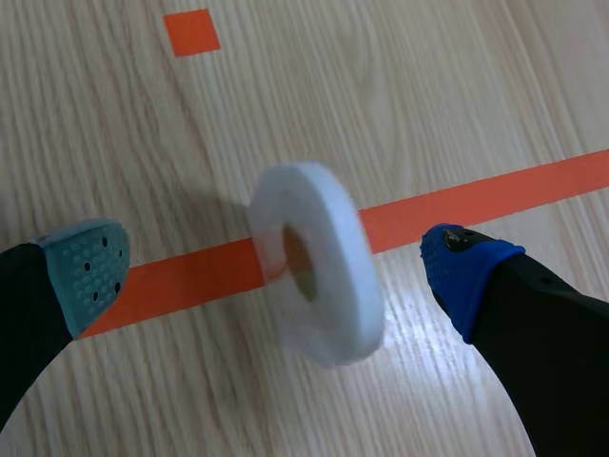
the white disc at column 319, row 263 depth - 8 centimetres
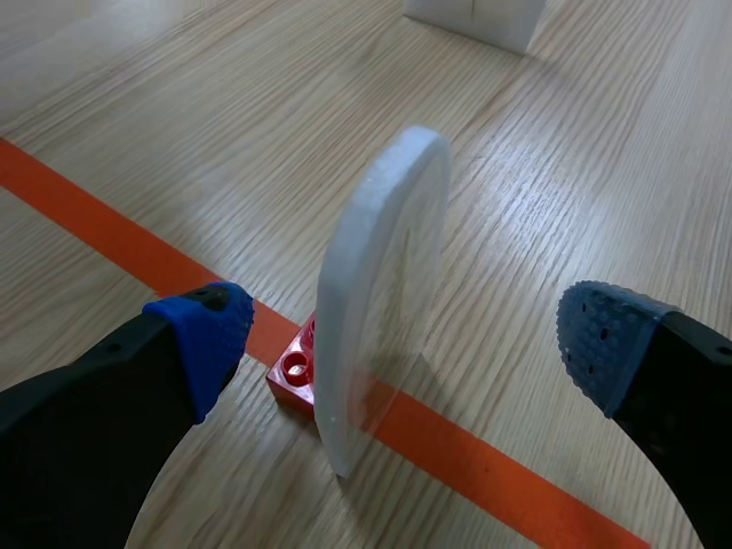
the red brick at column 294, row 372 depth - 15 centimetres
